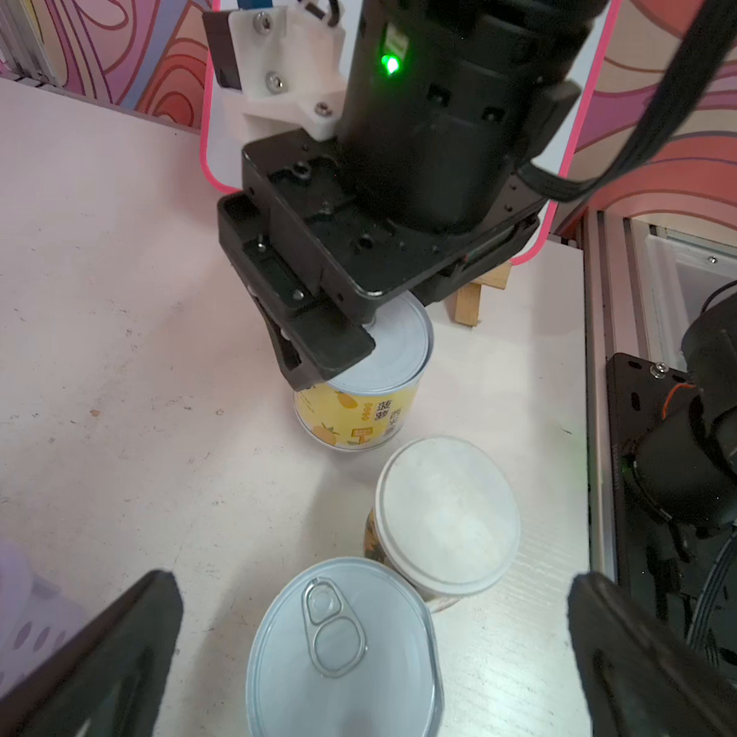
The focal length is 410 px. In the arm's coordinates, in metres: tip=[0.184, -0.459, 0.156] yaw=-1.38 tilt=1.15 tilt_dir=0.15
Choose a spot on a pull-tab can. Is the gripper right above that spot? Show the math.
Pull-tab can: at (342, 658)
Going straight down, the gripper lands at: (350, 644)
Offset right in the picture ≈ -0.003 m
Offset up in the picture ≈ -0.005 m
Picture right, in the arm's axes = (cos(yaw), sin(yaw)) = (cos(-1.38), sin(-1.38)) = (0.190, -0.982)
Picture up, in the arm's axes = (-sin(yaw), cos(yaw)) = (0.982, 0.190)
Move = offset right × picture right + offset up × picture up = -0.003 × (0.190, -0.982) + (-0.005) × (0.982, 0.190) = (-0.005, 0.002) m
New position = tip + move = (0.184, -0.459) + (-0.005, 0.002) = (0.179, -0.457) m
Length of the move = √((-0.005)² + 0.002²) = 0.005 m
Lined up (within 0.02 m)? 0.005 < 0.02, so yes
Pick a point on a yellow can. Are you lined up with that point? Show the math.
Yellow can: at (359, 415)
Going straight down, the gripper lands at: (350, 644)
Offset right in the picture ≈ 0.001 m
Offset up in the picture ≈ 0.089 m
Picture right, in the arm's axes = (cos(yaw), sin(yaw)) = (cos(-1.38), sin(-1.38)) = (0.190, -0.982)
Picture up, in the arm's axes = (-sin(yaw), cos(yaw)) = (0.982, 0.190)
Move = offset right × picture right + offset up × picture up = 0.001 × (0.190, -0.982) + 0.089 × (0.982, 0.190) = (0.088, 0.016) m
New position = tip + move = (0.184, -0.459) + (0.088, 0.016) = (0.272, -0.443) m
Length of the move = √(0.088² + 0.016²) = 0.089 m
Lined up (within 0.02 m)? 0.089 ≥ 0.02, so no
